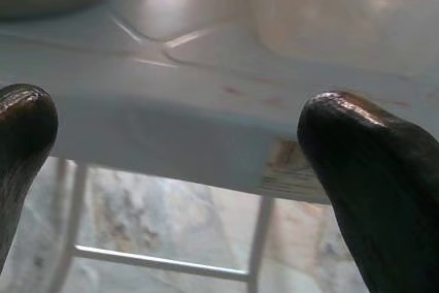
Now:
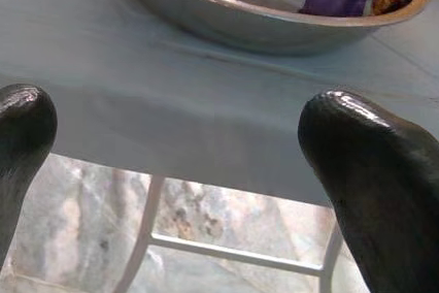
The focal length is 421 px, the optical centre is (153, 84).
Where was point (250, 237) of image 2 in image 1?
[190, 249]
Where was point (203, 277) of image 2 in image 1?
[138, 290]
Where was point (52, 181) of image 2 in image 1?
out of view
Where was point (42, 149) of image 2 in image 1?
on the gripper
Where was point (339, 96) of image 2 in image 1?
on the gripper
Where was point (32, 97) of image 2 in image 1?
on the gripper
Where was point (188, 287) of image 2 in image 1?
out of view
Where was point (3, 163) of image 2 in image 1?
on the gripper
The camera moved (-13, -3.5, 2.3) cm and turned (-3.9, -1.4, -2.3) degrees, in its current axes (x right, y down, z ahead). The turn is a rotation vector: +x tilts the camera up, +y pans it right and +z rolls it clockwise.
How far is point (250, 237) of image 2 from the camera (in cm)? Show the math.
In image 1: (190, 249)
Lens distortion: small
With the camera's turn undone = (190, 249) rotated by (3.9, 1.4, 2.3) degrees = (193, 219)
Parallax in x = 193 - 250 = -57 px
Pixels from centre = 193 - 153 = 40 px
Depth = (focal length × move right - pixels from centre × move ahead) / parallax = (421 × (-13) - 40 × 2.3) / (-57) = (-5473 - 92) / (-57) = -5565 / (-57) = 97.6 cm
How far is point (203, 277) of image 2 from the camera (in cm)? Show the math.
In image 1: (138, 290)
Lens distortion: small
With the camera's turn undone = (138, 290) rotated by (3.9, 1.4, 2.3) degrees = (141, 255)
Parallax in x = 141 - 203 = -62 px
Pixels from centre = 141 - 153 = -12 px
Depth = (focal length × move right - pixels from centre × move ahead) / parallax = (421 × (-13) - (-12) × 2.3) / (-62) = (-5473 - (-27.6)) / (-62) = -5445.4 / (-62) = 87.8 cm
